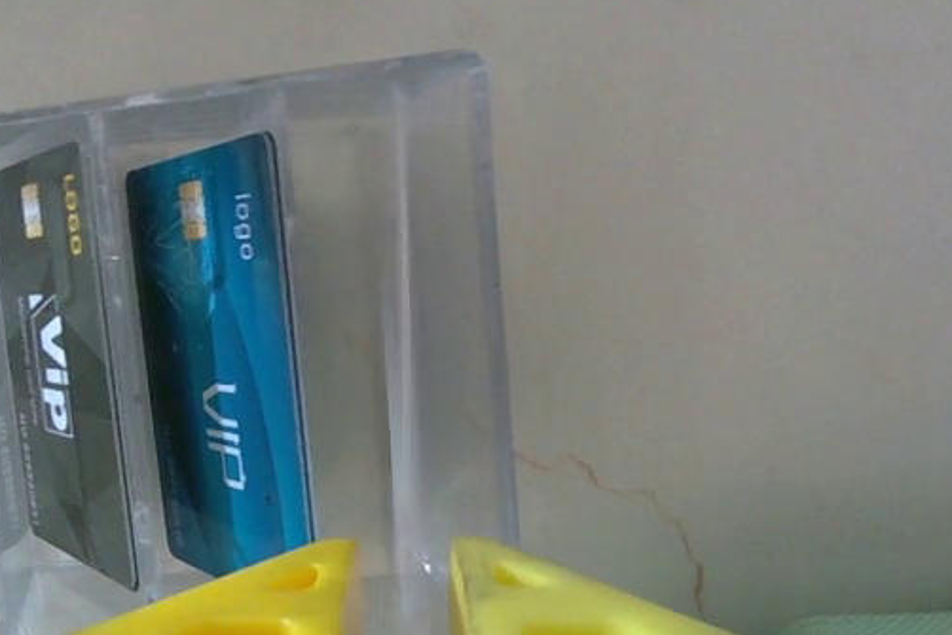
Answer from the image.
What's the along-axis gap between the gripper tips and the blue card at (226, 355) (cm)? 5.0
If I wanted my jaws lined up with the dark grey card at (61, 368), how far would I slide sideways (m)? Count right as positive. -0.070
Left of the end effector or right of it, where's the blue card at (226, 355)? left
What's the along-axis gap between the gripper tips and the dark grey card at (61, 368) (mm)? 61
